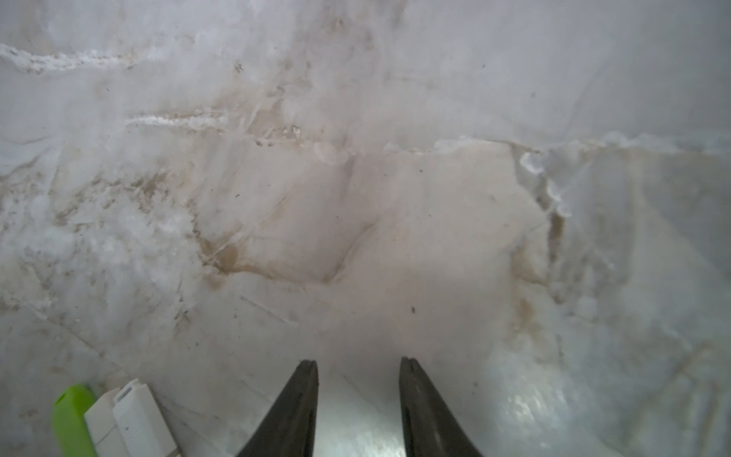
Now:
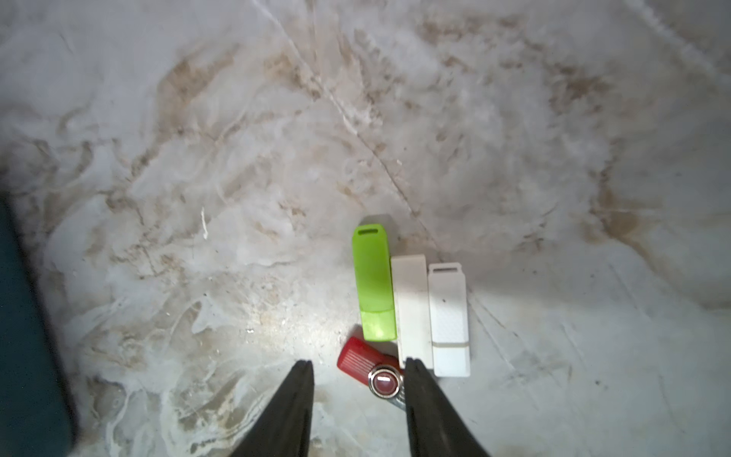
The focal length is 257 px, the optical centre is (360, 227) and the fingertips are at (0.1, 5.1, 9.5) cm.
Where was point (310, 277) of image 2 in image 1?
out of view
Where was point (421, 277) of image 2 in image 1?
[107, 415]
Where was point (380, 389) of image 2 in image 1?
out of view
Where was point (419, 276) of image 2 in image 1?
[105, 416]
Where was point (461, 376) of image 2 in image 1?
out of view
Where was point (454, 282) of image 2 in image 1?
[129, 403]
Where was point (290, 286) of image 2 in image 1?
out of view
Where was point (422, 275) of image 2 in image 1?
[108, 413]
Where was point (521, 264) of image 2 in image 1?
[184, 343]
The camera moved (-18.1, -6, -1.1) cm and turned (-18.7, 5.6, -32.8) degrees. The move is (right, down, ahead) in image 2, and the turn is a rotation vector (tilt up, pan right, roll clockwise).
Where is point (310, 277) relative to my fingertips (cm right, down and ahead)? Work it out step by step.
Match in image 1: out of view, so can't triangulate
Depth by eye ≈ 14.8 cm
Right of the camera ≈ -2.9 cm
Down from the camera ≈ 2.7 cm
From the fingertips = (right, down, depth) - fingertips = (-2.9, 2.7, 14.8) - (0.1, 5.1, 9.5) = (-3.0, -2.4, 5.3) cm
Would closing now pinch that exact spot? no
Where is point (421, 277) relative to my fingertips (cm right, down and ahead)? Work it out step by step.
Match in image 1: (107, 415)
Lens distortion: small
Without the rotation = (107, 415) rotated by (18.7, -5.6, 32.8) degrees = (35, 158)
Shift in x = 35 - 421 = -386 px
Pixels from centre = 35 - 360 = -325 px
Depth = (focal length * move right - pixels from centre * move ahead) / shift = (257 * (-18.1) - (-325) * (-1.1)) / (-386) = (-4651.7 - 357.5) / (-386) = -5009.2 / (-386) = 13.0 cm
Right of the camera = (x - centre x) * depth / focal length = (421 - 360) * 13.0 / 257 = 3.1 cm
Down from the camera = (y - centre y) * depth / focal length = (277 - 227) * 13.0 / 257 = 2.5 cm
From the fingertips = (right, down, depth) - fingertips = (3.1, 2.5, 13.0) - (0.1, 5.1, 9.5) = (3.0, -2.6, 3.5) cm
Would closing now pinch that exact spot? no
